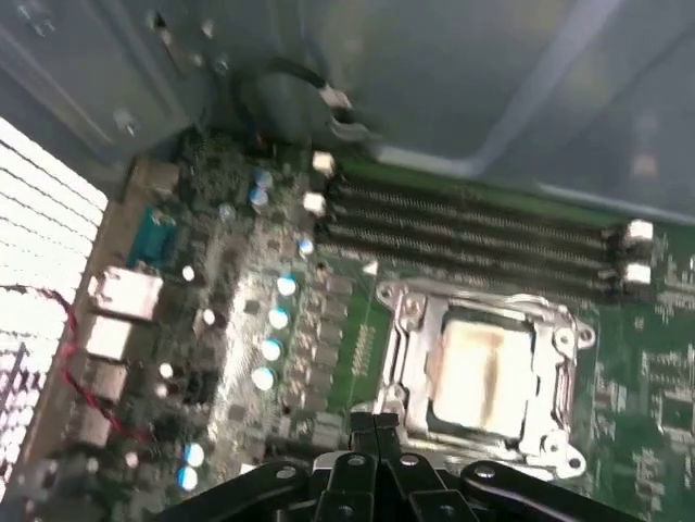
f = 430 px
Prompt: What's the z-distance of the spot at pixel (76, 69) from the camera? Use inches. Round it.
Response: That's 4 inches.

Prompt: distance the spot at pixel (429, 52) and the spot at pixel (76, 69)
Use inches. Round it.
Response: Close to 4 inches.

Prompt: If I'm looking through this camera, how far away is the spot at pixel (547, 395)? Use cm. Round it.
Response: I'd say 18 centimetres.

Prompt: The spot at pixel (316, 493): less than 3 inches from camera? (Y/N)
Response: N.

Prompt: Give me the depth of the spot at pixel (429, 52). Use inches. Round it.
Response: It's 5 inches away.

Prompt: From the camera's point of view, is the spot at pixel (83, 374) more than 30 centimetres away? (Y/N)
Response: N.

